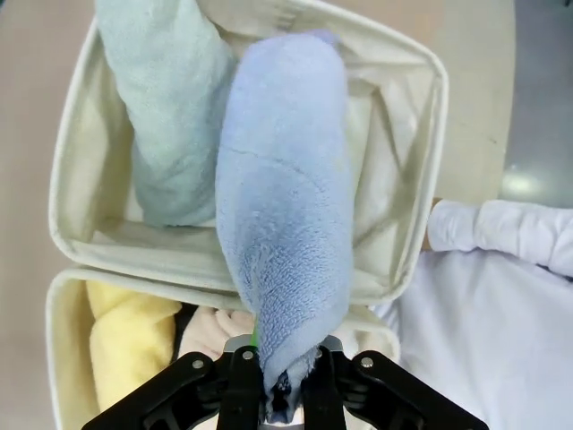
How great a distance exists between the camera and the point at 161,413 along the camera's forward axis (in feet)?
0.26

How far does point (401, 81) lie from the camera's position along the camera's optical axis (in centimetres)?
27.3

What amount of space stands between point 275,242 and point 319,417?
0.06 metres

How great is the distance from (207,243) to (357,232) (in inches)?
6.23

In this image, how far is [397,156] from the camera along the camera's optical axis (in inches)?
12.34

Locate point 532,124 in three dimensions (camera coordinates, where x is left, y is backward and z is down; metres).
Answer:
(-1.196, -1.203, -0.471)

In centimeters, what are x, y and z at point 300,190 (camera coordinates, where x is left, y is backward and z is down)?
(-0.5, -11.0, -1.1)

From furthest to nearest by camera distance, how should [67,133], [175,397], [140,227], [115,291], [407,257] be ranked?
[140,227] > [407,257] > [115,291] > [67,133] > [175,397]

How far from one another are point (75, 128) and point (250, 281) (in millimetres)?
173

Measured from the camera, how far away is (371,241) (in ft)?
0.99

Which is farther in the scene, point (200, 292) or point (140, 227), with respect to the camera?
point (140, 227)

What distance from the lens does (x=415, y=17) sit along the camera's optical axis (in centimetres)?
33.9

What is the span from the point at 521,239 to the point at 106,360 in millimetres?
443

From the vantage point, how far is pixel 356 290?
0.824ft

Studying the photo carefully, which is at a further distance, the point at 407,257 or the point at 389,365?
the point at 407,257

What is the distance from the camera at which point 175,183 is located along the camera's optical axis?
0.26 meters

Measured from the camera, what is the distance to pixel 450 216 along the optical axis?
37.3cm

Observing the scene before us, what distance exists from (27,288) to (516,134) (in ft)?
5.63

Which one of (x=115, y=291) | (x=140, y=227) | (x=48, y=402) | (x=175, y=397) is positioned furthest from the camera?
(x=48, y=402)

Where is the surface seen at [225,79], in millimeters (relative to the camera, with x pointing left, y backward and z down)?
(46, -223, -106)

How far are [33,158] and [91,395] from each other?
267mm

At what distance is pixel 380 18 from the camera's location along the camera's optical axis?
33.2 cm

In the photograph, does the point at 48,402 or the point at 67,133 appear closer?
the point at 67,133
